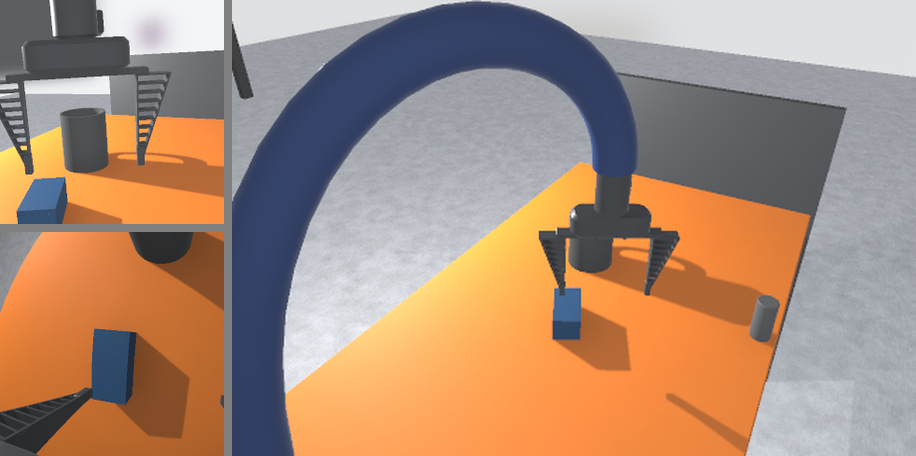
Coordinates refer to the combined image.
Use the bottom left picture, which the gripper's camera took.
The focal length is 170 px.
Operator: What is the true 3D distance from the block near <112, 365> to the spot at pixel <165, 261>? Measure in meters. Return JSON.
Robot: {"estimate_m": 0.127}
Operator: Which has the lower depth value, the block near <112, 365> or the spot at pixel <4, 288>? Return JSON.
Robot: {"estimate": "block near <112, 365>"}
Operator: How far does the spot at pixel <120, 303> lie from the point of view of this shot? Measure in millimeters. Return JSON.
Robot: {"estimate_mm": 201}
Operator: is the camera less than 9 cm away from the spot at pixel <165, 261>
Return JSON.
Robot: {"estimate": false}
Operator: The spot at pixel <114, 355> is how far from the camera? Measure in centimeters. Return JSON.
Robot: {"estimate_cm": 17.1}
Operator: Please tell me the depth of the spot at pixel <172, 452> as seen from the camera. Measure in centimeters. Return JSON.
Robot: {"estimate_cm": 18.8}
